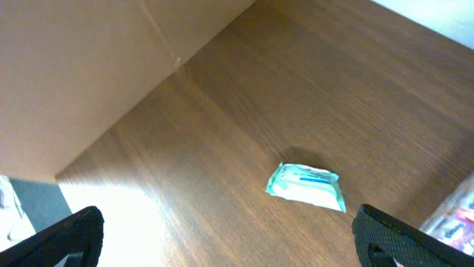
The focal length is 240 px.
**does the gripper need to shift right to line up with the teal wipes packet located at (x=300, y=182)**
Yes.

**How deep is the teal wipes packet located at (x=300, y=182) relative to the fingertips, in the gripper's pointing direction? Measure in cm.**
24.6 cm or so.

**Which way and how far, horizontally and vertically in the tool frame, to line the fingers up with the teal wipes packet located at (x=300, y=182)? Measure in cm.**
You'd move 10.2 cm right and 17.0 cm down.

